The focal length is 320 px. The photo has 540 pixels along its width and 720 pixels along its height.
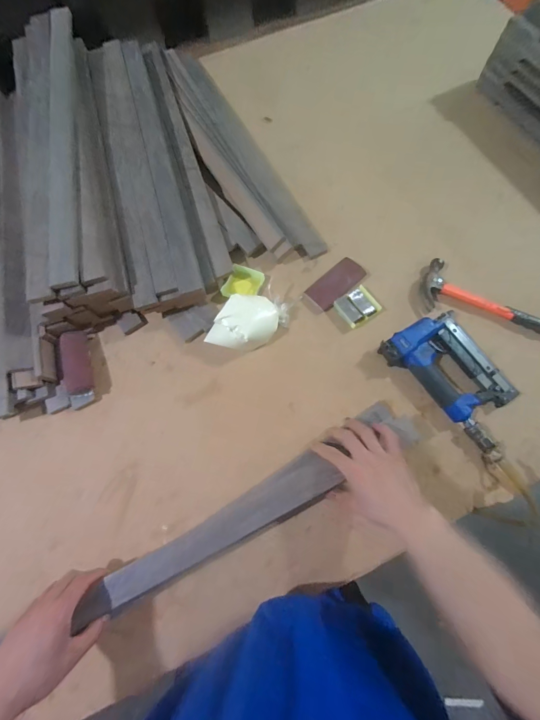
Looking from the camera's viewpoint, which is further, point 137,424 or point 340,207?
point 340,207

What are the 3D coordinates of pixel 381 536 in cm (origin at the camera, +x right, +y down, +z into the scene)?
(16.7, 26.3, 47.1)

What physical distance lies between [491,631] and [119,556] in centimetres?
47.9

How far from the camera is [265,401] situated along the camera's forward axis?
545 mm

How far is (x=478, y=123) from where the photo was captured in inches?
29.47

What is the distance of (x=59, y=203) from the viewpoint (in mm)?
549

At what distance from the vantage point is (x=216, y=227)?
0.631 m

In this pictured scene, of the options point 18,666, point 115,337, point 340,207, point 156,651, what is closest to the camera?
point 18,666

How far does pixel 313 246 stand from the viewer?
645 mm

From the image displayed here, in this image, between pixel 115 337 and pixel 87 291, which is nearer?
pixel 87 291

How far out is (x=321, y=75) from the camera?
0.834 m

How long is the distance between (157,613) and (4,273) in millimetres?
630

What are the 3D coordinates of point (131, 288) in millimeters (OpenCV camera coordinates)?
(-243, -126, 553)

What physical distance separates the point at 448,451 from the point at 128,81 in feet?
3.321

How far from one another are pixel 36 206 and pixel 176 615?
69.9cm

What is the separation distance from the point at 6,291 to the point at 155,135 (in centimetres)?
43.1

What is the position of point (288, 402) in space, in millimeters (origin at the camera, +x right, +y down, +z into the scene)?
(32, 72, 541)

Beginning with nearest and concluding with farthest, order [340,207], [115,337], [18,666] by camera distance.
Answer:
[18,666], [115,337], [340,207]

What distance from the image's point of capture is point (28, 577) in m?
0.476

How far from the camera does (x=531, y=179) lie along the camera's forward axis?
691 millimetres

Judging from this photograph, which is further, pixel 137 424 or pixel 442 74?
pixel 442 74

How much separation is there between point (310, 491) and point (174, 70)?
1.028m

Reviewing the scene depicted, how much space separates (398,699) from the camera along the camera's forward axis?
0.298m
